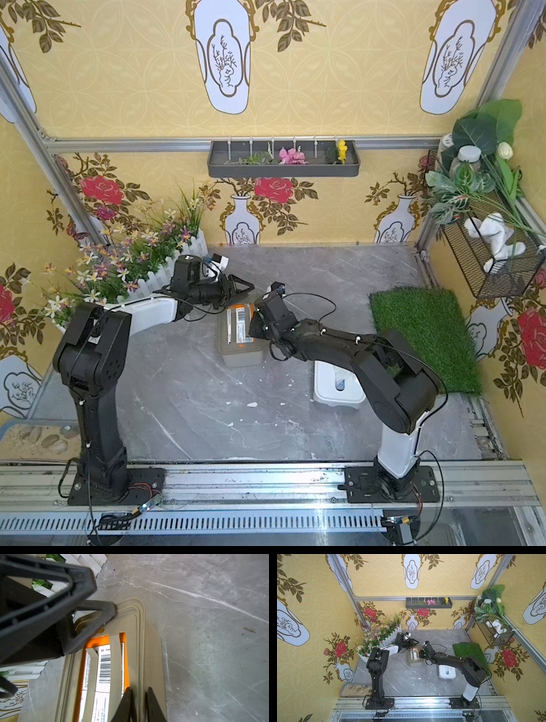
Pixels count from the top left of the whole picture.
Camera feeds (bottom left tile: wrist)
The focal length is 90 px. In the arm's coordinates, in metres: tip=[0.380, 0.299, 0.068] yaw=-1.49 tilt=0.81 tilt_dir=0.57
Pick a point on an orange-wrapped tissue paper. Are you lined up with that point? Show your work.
Orange-wrapped tissue paper: at (105, 668)
Where the gripper would land if lowered vertically: (137, 692)
Error right in the picture ~ -0.050 m
Error up in the picture ~ 0.018 m
Picture right, in the arm's axes = (cos(yaw), sin(yaw)) = (cos(-1.49), sin(-1.49)) = (0.081, -0.997)
Picture up, in the arm's axes = (-sin(yaw), cos(yaw)) = (0.997, 0.081)
Move = error right * picture right + error up * picture up = -0.050 * (0.081, -0.997) + 0.018 * (0.997, 0.081) = (0.014, 0.051) m
Target = tip + move = (0.380, 0.299) + (0.014, 0.051) = (0.394, 0.350) m
Length of the move = sqrt(0.014**2 + 0.051**2) = 0.053 m
Lined up (within 0.02 m)? 0.053 >= 0.02, so no
